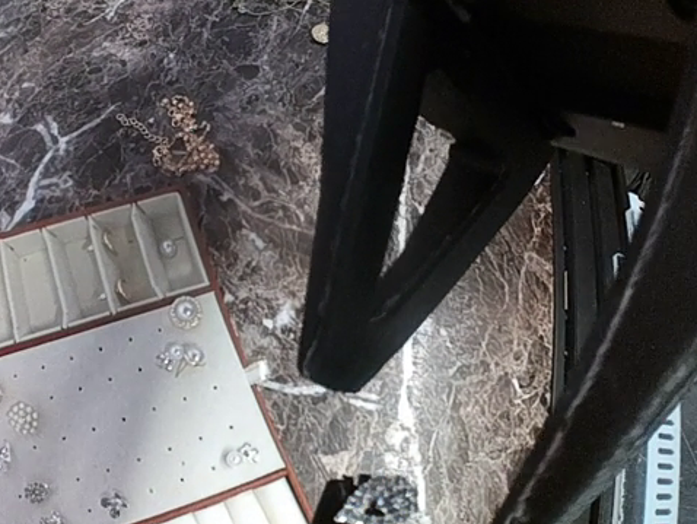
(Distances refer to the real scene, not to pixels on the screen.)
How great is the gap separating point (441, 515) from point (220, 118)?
0.870ft

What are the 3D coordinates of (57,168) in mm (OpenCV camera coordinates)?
(-170, -52, 254)

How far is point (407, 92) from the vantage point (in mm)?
82

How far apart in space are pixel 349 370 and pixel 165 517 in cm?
14.5

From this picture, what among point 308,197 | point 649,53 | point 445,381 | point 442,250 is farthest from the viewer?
point 308,197

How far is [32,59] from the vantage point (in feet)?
0.91

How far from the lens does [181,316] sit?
0.22 m

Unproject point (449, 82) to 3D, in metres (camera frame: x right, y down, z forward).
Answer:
(0.019, -0.034, 0.089)

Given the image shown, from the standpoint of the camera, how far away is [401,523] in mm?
75

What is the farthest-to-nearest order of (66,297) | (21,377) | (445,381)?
(445,381)
(66,297)
(21,377)

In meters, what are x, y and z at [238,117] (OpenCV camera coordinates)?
(-0.070, -0.092, 0.305)

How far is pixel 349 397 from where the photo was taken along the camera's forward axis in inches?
9.90

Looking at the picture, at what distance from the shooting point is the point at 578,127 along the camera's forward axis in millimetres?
101

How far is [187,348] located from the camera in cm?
21.5

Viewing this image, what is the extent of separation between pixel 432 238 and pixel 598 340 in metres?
0.06

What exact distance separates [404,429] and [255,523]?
0.306 ft

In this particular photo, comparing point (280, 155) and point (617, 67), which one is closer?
point (617, 67)

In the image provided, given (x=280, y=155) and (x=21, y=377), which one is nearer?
(x=21, y=377)

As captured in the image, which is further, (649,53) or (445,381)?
(445,381)

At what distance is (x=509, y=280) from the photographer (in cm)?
31.1

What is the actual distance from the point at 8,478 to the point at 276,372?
140 mm

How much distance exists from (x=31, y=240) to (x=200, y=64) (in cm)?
17.0

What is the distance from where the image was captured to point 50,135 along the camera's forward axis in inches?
10.29
